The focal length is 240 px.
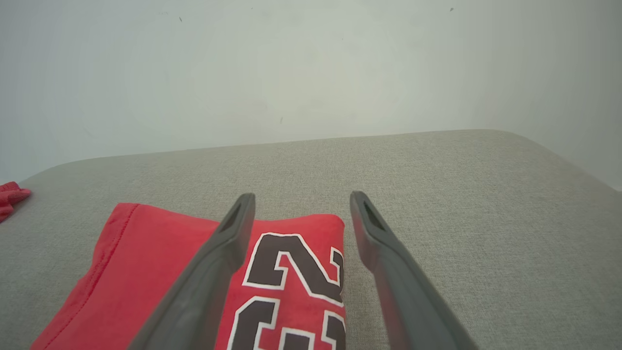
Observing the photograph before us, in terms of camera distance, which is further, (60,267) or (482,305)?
(60,267)

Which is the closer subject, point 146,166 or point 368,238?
point 368,238

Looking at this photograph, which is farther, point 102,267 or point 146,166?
point 146,166

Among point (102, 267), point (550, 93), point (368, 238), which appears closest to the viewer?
point (368, 238)

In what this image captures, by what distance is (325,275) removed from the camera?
0.16 m

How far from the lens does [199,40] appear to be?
52.2cm

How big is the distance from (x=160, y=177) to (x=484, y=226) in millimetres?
421

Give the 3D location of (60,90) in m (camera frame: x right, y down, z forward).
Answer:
(-0.670, -0.274, 0.602)

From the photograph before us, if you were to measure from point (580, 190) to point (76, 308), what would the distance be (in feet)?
1.64

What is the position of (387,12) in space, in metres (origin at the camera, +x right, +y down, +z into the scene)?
(0.152, -0.361, 0.471)

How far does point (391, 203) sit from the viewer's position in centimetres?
25.8

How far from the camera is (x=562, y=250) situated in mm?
193

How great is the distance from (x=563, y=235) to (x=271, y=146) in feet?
1.32

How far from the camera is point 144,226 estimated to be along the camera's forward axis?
0.21m

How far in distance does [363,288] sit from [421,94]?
512 millimetres

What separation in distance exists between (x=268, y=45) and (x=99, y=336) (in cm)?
55.8

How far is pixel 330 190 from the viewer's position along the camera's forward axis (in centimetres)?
29.0

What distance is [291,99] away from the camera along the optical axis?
57.4 cm

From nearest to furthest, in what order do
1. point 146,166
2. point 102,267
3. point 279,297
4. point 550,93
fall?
point 279,297 < point 102,267 < point 146,166 < point 550,93

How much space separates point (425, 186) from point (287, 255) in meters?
0.19

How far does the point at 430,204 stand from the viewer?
25.2cm

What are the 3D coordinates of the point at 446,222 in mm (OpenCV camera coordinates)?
(130, 29, 229)

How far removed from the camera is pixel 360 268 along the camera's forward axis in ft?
0.65
